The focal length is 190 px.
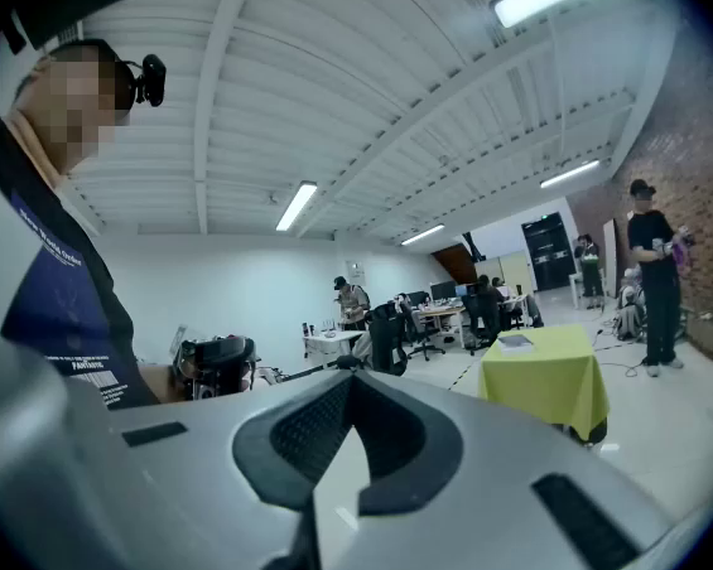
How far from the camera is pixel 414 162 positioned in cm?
237.6

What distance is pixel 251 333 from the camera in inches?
114.74

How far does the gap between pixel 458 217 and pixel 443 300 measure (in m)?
2.148

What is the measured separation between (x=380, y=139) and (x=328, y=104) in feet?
2.367

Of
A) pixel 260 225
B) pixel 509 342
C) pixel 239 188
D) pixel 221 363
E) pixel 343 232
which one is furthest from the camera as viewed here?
pixel 343 232

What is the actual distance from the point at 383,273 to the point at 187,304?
425.9 centimetres

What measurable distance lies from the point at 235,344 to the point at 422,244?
595.1 cm

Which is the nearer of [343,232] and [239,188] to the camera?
[239,188]

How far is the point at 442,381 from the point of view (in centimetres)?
224.9

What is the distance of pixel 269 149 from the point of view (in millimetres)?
1715

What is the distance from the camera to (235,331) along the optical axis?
2.765 m

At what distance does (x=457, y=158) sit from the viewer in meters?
2.331

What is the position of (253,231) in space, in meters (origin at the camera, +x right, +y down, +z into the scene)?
(-1.958, -1.014, 3.269)

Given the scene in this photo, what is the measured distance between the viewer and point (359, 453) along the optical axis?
1304mm

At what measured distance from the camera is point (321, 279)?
3920 millimetres

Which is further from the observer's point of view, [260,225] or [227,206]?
[260,225]

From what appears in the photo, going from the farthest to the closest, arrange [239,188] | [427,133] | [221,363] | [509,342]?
[239,188] > [427,133] > [509,342] > [221,363]

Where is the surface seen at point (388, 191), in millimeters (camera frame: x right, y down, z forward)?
(554, -1633, 3095)

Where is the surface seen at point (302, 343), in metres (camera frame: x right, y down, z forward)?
(-1.010, 1.102, 3.411)

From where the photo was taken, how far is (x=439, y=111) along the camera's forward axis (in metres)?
1.319

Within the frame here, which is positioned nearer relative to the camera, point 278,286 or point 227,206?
point 227,206

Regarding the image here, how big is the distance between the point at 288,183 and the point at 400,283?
3919 mm

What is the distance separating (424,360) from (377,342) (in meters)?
1.729
